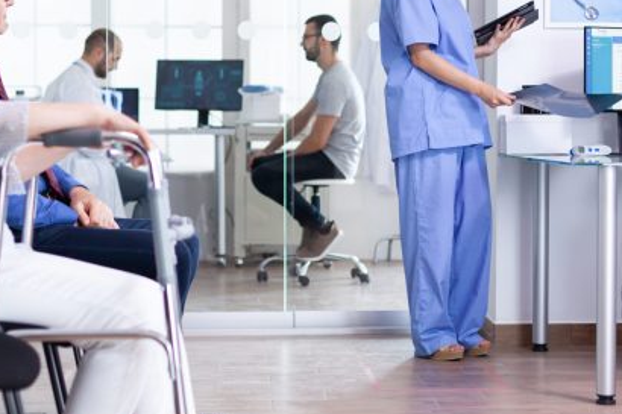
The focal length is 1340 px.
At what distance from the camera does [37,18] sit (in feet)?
17.4

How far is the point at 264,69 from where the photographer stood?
535 cm

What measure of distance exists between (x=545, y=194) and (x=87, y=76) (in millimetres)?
1860

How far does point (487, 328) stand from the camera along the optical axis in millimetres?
5167

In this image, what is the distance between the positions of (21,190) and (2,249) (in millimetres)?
476

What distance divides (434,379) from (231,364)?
2.41 ft

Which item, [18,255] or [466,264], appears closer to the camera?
[18,255]

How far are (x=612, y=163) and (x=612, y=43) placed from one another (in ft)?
2.68

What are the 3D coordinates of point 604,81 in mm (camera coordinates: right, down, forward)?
(1021, -438, 4604)

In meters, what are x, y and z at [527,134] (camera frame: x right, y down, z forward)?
(0.78, -0.26, 4.82)

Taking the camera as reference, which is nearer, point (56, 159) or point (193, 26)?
point (56, 159)

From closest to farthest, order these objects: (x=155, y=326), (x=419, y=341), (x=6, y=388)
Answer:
(x=6, y=388) < (x=155, y=326) < (x=419, y=341)

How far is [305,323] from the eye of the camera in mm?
5386

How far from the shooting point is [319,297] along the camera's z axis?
17.7 ft

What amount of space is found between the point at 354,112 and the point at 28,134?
3.30 m

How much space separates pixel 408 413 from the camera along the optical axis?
3.81m

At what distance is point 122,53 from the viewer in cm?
530

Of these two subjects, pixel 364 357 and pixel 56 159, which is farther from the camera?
pixel 364 357

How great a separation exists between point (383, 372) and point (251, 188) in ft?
3.96

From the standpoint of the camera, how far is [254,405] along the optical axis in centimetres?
392

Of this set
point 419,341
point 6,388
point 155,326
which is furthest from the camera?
point 419,341

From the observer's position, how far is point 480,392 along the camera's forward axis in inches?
162

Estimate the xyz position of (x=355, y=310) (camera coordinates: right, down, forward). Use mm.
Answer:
(180, 414, 5381)
